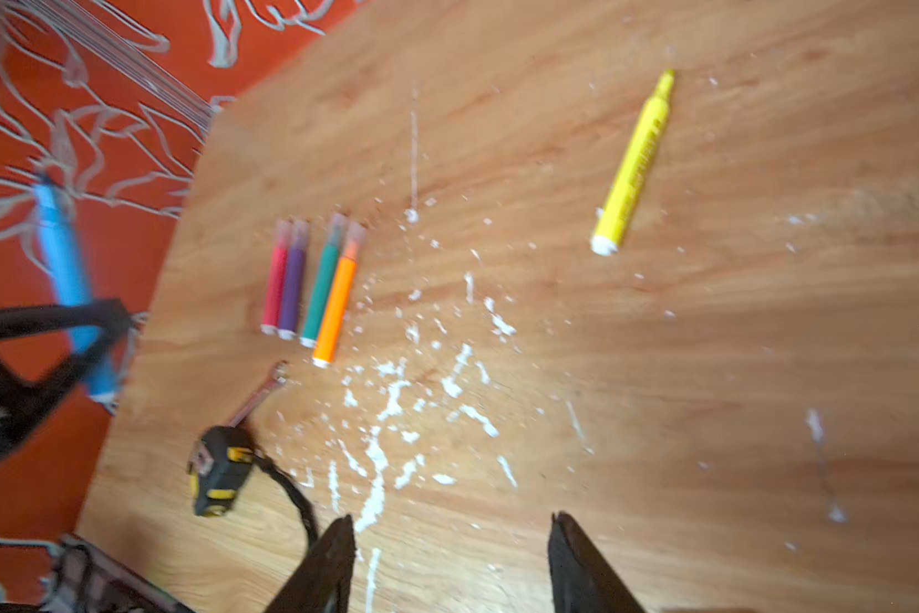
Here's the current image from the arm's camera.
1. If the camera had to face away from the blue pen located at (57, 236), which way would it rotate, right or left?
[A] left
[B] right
B
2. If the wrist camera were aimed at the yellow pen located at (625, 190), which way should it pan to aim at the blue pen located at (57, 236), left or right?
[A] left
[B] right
A
